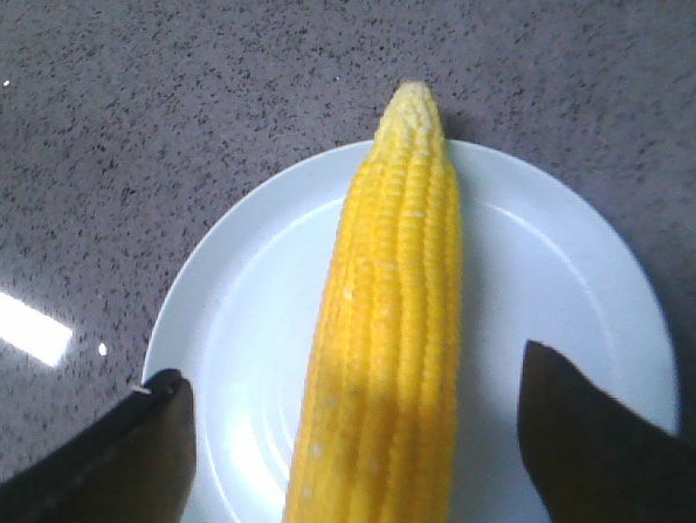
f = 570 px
Q: How far back from the lens is the surface at (379, 212)? I need it in mm.
A: 187 mm
Q: Please give distance of the surface at (379, 212) from the surface at (643, 22). I need it in mm.
A: 131 mm
Q: How far off is the surface at (73, 200) from whoever took this picture? I need it in mm.
A: 279 mm
Q: distance from camera to the surface at (429, 386)? I need it in mm.
A: 168 mm
Q: What's the spatial distance between the surface at (176, 207) and the surface at (384, 146)? I need it in mm.
A: 110 mm
